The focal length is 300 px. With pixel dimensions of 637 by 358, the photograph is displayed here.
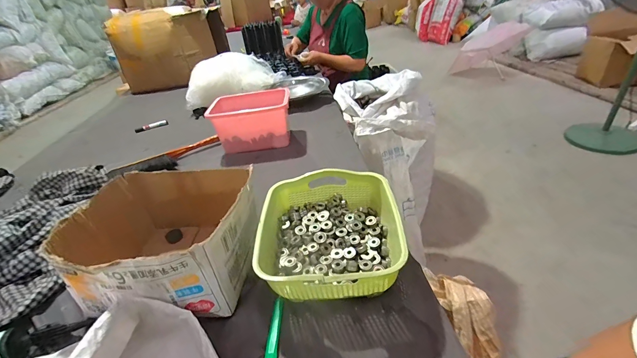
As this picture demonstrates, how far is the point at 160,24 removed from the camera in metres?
1.69

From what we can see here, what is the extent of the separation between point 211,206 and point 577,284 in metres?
1.56

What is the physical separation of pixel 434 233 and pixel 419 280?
1141mm

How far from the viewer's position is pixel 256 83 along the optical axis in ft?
4.74

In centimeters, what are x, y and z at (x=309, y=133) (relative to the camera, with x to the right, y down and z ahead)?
(-3.2, -16.6, 107.8)

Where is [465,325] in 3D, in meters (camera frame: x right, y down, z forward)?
(0.298, 0.297, 0.605)

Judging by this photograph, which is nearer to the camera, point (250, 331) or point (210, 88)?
point (250, 331)

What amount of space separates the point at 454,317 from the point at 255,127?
0.75m

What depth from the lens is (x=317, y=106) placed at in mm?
1463

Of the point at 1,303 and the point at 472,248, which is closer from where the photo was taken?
the point at 1,303

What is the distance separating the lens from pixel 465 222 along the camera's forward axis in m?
1.58

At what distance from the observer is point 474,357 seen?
59.7cm

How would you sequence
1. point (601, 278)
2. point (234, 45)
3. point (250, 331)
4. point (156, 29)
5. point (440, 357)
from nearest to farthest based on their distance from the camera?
point (440, 357) → point (250, 331) → point (601, 278) → point (156, 29) → point (234, 45)

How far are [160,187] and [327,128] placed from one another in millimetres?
616

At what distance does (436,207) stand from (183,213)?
1.31 m

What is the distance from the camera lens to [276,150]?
1.00m

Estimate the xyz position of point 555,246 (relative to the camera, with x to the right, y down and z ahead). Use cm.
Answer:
(110.5, 31.6, 138.7)

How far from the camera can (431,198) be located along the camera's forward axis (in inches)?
62.96

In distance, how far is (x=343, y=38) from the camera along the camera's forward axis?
1784mm

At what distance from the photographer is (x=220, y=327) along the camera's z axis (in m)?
0.46

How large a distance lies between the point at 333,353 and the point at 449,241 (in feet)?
4.28

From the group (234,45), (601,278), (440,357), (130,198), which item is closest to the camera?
(440,357)

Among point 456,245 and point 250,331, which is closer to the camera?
point 250,331
